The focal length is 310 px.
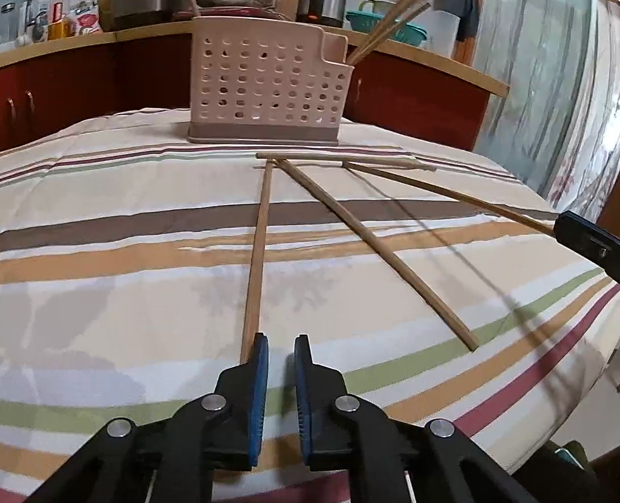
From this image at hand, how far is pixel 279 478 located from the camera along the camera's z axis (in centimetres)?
8.5

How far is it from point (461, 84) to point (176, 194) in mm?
724

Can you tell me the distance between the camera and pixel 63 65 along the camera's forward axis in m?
0.493

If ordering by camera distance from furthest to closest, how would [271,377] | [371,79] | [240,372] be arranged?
[371,79]
[271,377]
[240,372]

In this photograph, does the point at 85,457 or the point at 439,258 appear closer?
the point at 85,457

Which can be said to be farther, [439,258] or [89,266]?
[439,258]

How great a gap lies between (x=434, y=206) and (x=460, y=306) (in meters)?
0.135

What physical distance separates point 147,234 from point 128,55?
908 mm

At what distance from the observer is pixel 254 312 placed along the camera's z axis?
0.472 feet

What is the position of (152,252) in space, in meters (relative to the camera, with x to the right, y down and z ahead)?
(-0.092, 0.000, 0.162)

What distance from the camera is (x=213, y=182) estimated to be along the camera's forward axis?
0.240 m

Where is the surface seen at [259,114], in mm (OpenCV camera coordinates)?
(-53, -153, 313)

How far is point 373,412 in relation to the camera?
75 millimetres

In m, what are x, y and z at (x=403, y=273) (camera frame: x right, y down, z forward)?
(0.060, 0.014, 0.189)

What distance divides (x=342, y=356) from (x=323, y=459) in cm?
7.1

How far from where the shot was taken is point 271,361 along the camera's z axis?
0.409ft

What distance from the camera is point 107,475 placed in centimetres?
4.2

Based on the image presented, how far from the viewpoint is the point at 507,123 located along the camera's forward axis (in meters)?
1.254

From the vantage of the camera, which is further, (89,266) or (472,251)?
(472,251)

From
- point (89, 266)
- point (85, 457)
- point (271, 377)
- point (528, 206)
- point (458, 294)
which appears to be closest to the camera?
point (85, 457)

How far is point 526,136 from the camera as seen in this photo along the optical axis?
1252 millimetres

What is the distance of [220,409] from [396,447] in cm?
4.7

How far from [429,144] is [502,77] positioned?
120.4 cm
